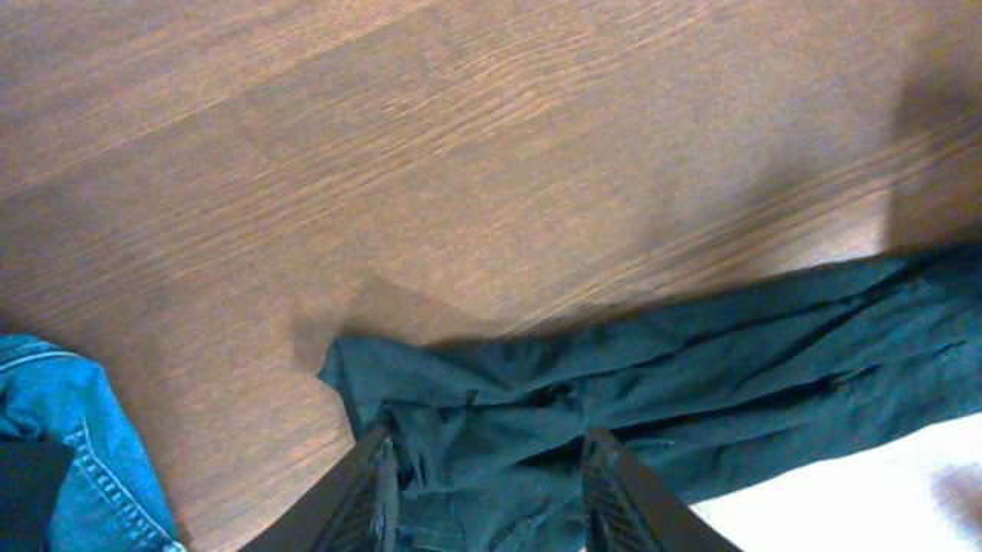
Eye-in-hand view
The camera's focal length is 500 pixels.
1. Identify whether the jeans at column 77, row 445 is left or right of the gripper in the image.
left
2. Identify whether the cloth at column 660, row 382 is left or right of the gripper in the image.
right
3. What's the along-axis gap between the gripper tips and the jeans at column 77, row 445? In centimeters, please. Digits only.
16.3
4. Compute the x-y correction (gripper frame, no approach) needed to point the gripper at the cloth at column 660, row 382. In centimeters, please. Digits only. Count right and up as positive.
11.7, -14.6
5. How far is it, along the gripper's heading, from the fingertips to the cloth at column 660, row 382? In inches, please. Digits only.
8.2
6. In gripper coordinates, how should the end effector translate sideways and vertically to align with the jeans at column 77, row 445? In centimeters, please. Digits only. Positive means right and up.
-26.4, -16.2
